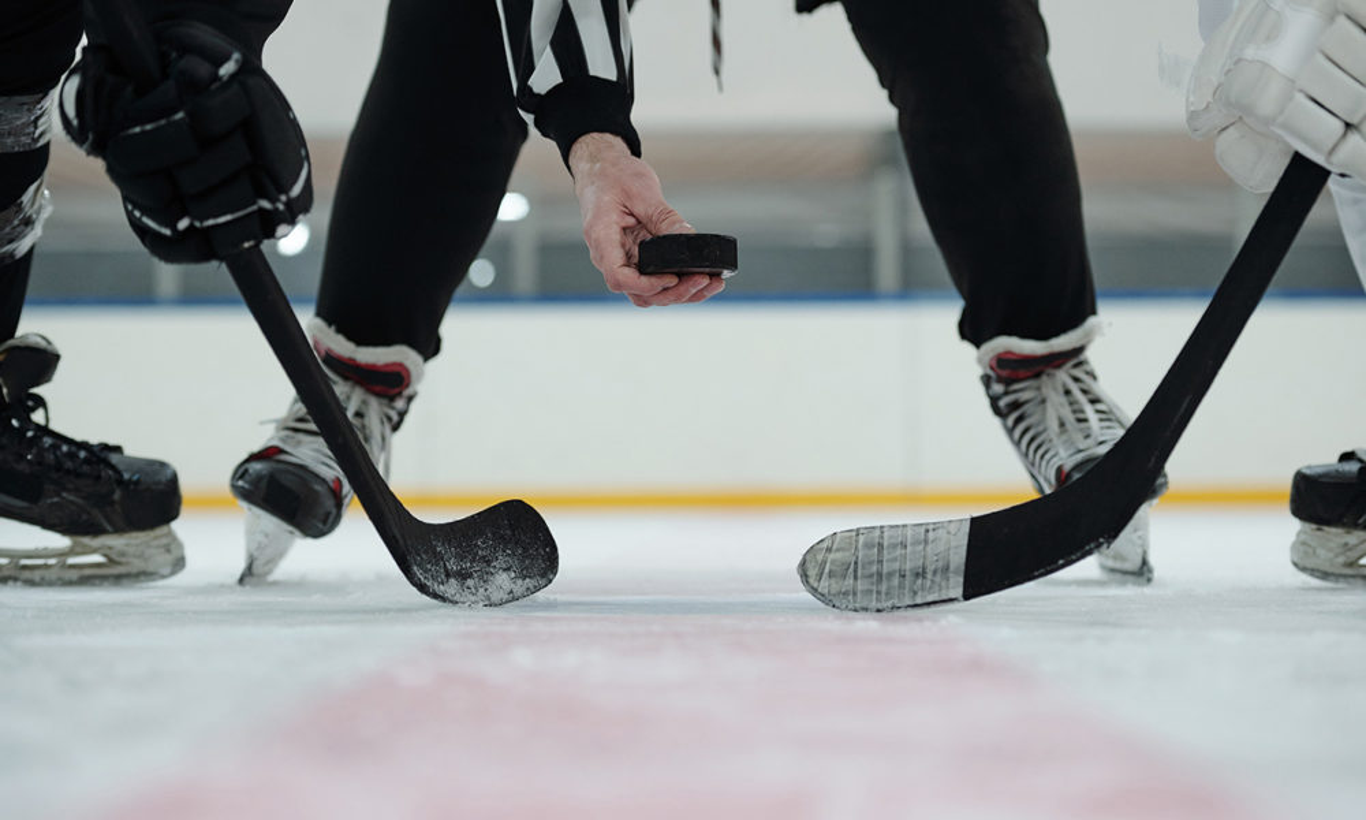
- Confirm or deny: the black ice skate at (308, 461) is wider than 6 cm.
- Yes.
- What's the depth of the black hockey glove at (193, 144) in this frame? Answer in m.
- 1.192 m.
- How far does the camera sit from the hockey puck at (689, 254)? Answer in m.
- 1.253 m.
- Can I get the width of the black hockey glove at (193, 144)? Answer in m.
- 0.200 m.
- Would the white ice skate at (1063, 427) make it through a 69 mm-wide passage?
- No.
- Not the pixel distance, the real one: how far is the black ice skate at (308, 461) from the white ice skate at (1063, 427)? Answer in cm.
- 70.0 cm.
